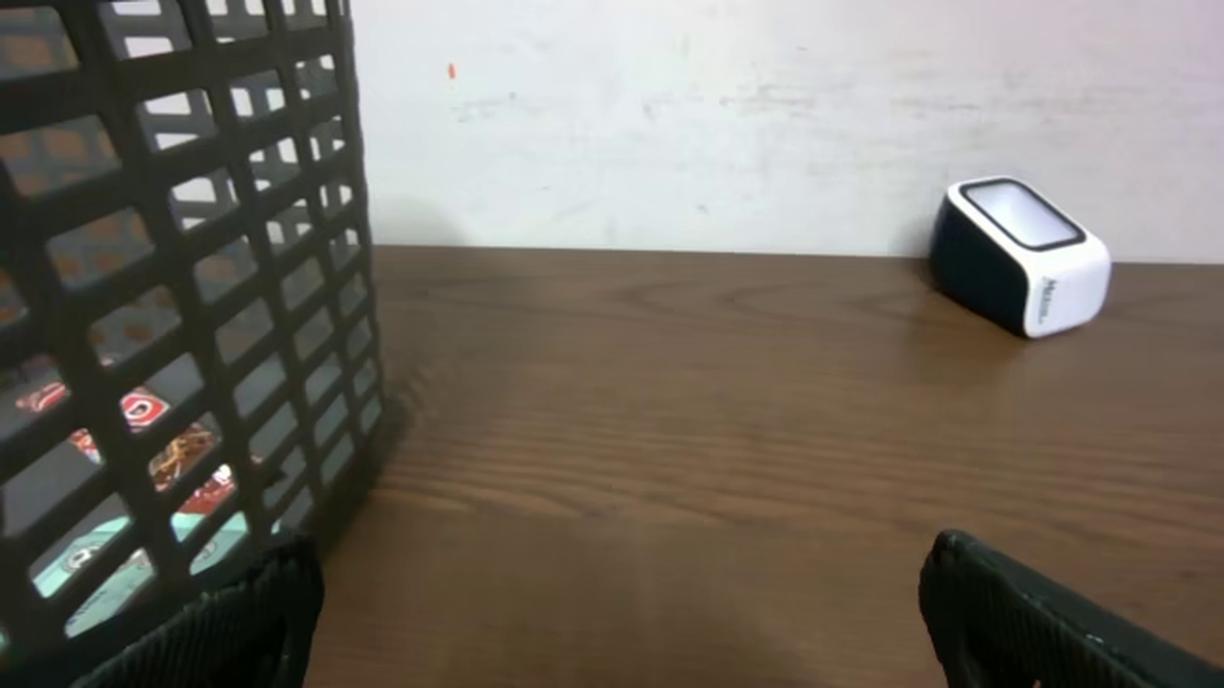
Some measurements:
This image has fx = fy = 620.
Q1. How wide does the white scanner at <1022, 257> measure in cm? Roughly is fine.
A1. 14cm.

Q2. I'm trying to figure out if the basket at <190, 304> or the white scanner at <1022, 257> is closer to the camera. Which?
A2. The basket.

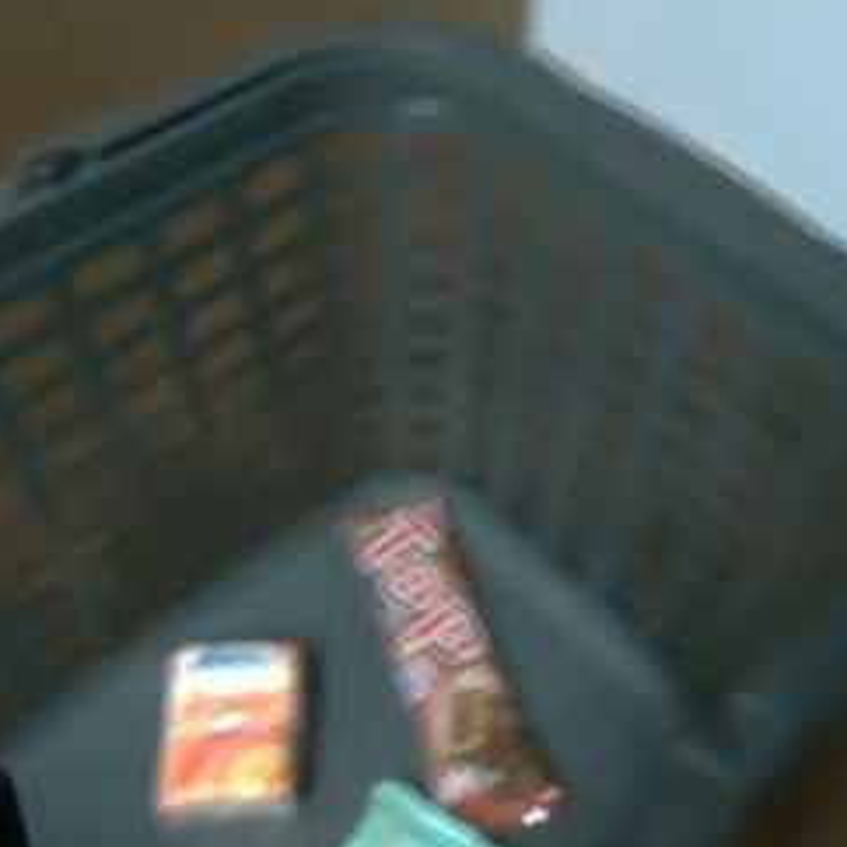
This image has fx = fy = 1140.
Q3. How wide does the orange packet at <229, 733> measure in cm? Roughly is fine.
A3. 6cm.

